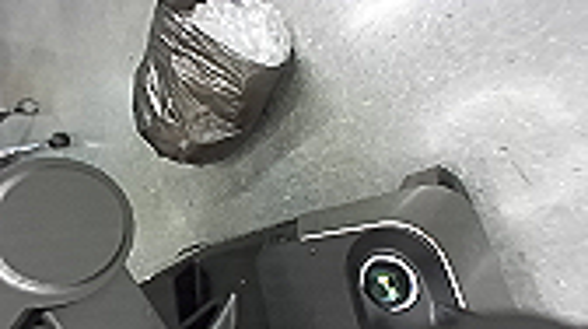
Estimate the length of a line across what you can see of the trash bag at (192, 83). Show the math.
Physical span ~ 22.5 cm
Edges: (145, 60), (258, 116)
Span in pixels = sqrt((258 - 145)**2 + (116 - 60)**2) = 126 px
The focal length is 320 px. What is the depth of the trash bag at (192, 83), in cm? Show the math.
Depth = focal length * physical span / span in pixels = 320 * 22.5 / 126 = 57.1 cm
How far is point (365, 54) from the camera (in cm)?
57.2
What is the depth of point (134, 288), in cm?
29.2
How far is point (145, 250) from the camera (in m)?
1.040
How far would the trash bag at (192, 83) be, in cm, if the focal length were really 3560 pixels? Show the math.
Depth = focal length * physical span / span in pixels = 3560 * 22.5 / 126 = 635.7 cm
